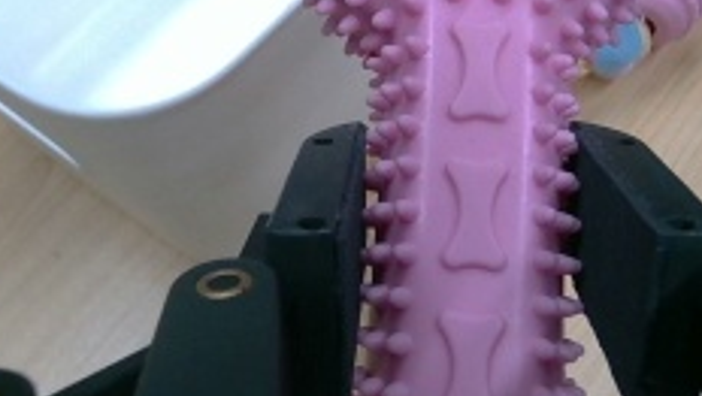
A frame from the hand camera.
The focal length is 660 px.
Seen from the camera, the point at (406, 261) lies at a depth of 80 mm.
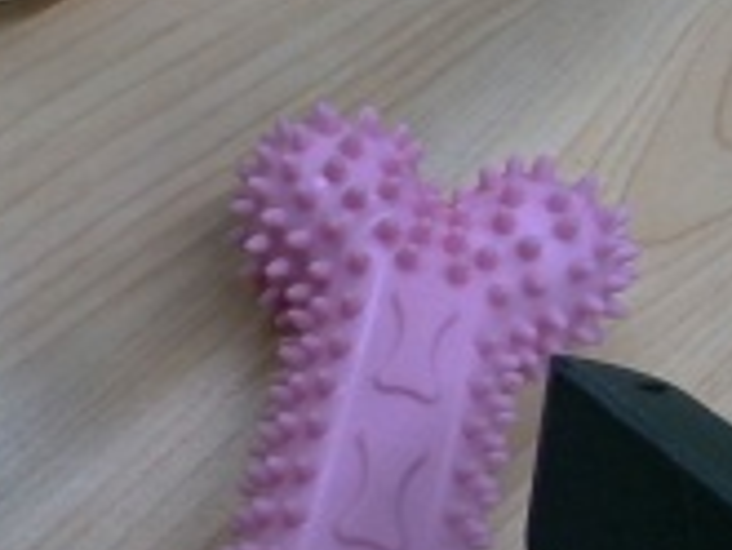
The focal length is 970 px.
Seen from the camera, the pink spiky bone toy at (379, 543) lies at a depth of 115 mm.
